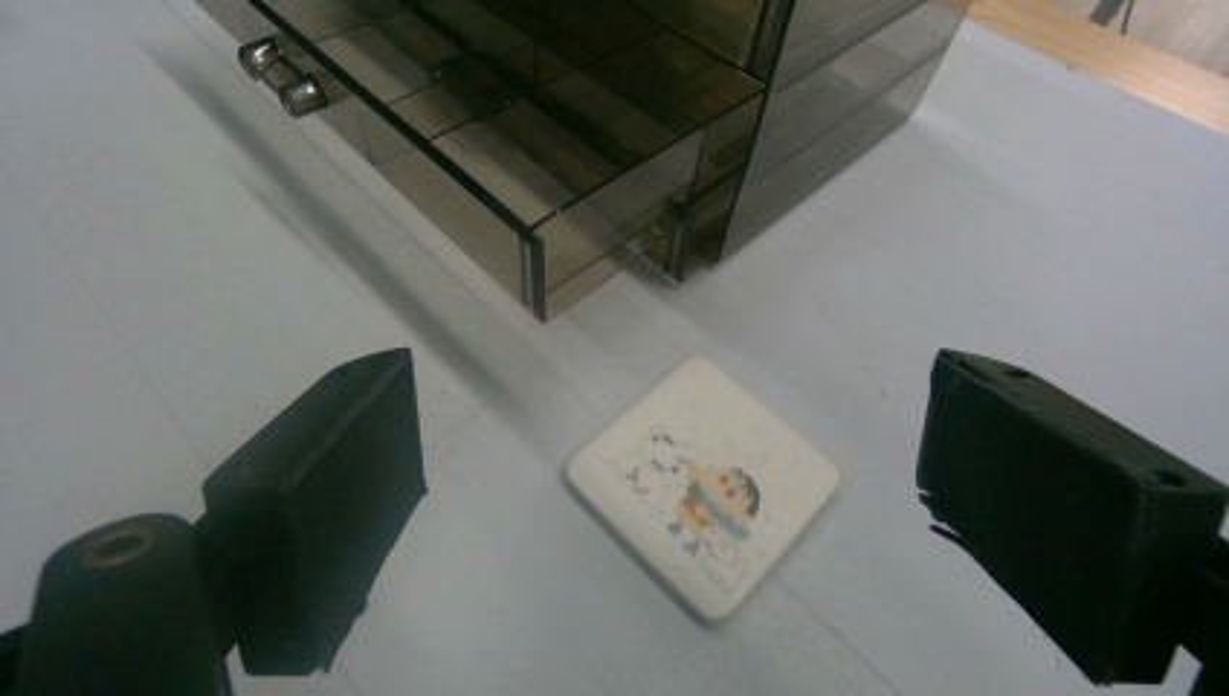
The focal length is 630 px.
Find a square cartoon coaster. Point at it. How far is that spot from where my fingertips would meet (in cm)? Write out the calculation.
Where the fingertips would meet: pixel (663, 384), depth ≈ 11.2 cm
Square cartoon coaster: pixel (697, 474), depth ≈ 17.8 cm
Forward = object depth - fingertip depth = 17.8 - 11.2 = 6.6 cm
Right of the fingertips ≈ 1.5 cm
Down from the fingertips ≈ 2.9 cm
Straight-line distance = √(forward² + right² + down²) = √(6.6² + 1.5² + 2.9²) = 7.4 cm
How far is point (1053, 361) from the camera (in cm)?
21.3
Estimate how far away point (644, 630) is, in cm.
16.0
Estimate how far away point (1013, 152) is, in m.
0.272
